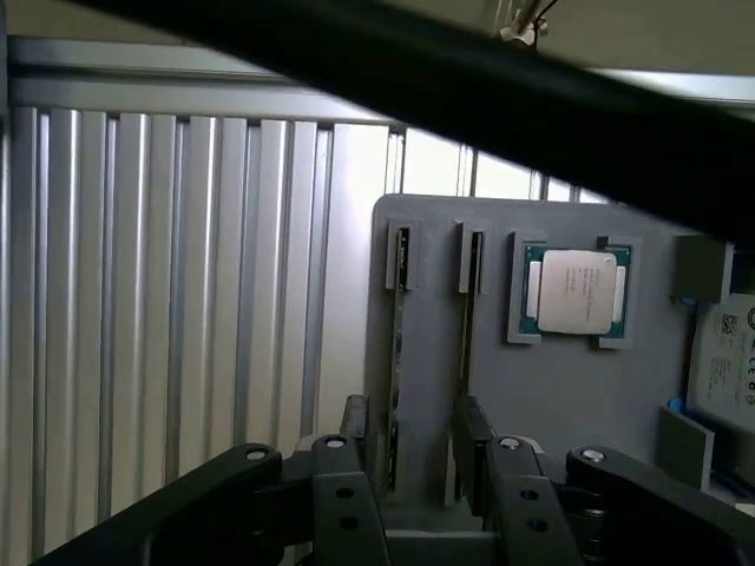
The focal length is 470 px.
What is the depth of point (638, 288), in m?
0.249
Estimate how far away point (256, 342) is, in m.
0.263
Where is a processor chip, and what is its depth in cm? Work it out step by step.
Position in the image: (578, 280)
Edge pixels: (575, 333), (579, 250)
Size in pixels = √((579 − 575)² + (333 − 250)²) = 83 px
Real size ≈ 4.2 cm
Distance = focal length × real size ÷ size in pixels = 470 × 4.2 ÷ 83 = 23.8 cm
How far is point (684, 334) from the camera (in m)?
0.249
